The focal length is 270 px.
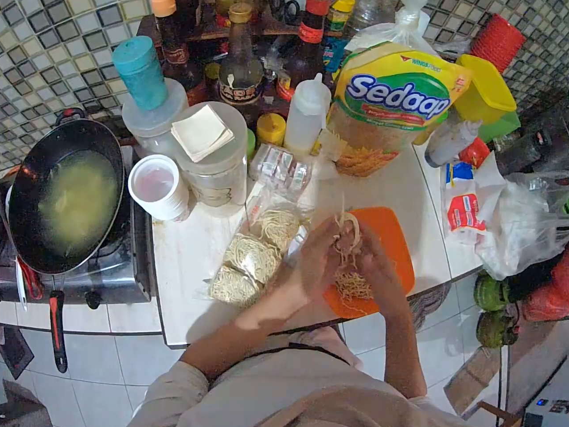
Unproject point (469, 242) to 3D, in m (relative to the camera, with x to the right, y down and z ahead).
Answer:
(0.429, 0.072, 0.525)

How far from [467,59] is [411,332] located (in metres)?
0.50

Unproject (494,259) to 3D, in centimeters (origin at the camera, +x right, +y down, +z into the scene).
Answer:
(48.6, 11.0, 48.6)

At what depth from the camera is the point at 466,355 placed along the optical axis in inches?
52.04

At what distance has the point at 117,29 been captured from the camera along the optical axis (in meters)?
0.36

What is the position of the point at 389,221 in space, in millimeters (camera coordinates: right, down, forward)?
(181, 15, 444)

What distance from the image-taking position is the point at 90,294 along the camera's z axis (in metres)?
0.49

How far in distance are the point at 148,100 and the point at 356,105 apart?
0.28 metres

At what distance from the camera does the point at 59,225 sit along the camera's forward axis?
44.1 cm

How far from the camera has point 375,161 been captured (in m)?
0.46

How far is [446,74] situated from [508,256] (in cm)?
43.1

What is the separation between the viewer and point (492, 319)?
1.30 meters

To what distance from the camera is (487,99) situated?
370 millimetres

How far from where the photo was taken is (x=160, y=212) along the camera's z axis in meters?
0.34

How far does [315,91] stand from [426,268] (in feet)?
1.37

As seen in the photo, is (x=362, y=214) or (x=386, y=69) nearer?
(x=386, y=69)

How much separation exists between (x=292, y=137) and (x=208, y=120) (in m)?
0.20

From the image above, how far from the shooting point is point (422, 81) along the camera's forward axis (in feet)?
1.01

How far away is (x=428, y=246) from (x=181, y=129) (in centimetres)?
51.4
